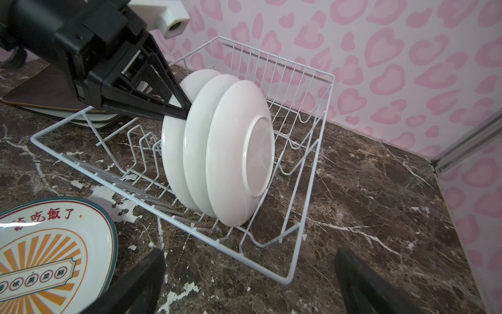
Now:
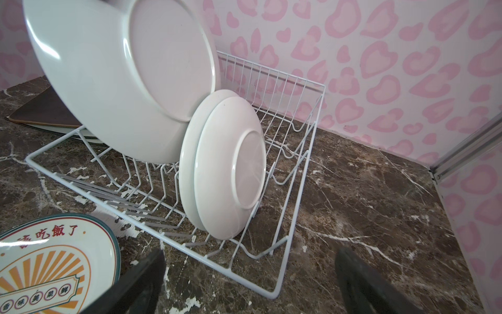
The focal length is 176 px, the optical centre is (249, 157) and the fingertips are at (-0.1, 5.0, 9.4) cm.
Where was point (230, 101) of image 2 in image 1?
[242, 84]
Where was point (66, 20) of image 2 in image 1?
out of view
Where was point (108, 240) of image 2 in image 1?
[106, 225]
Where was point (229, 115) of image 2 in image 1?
[241, 98]
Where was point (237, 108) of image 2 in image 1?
[249, 92]
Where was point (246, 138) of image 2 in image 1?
[256, 125]
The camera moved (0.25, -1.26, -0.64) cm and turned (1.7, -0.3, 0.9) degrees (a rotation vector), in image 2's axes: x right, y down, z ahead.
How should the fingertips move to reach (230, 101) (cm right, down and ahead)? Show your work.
In image 1: (242, 84)
Lens distortion: small, but non-square pixels can throw off triangulation
Depth by eye ≈ 22.9 cm
Right of the camera ≈ -2.4 cm
Down from the camera ≈ -6.8 cm
Offset = (right, down, depth) − fingertips = (-2.4, -6.8, 22.9) − (-0.1, 5.0, 9.4) = (-2.3, -11.8, 13.5) cm
Is that point where the fingertips would close? no
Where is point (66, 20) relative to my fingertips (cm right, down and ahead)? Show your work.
In image 1: out of view, so can't triangulate
Depth by eye ≈ 11.6 cm
Right of the camera ≈ -12.1 cm
Down from the camera ≈ -8.5 cm
Offset = (right, down, depth) − fingertips = (-12.1, -8.5, 11.6) − (-0.1, 5.0, 9.4) = (-12.0, -13.5, 2.2) cm
Is that point where the fingertips would close? no
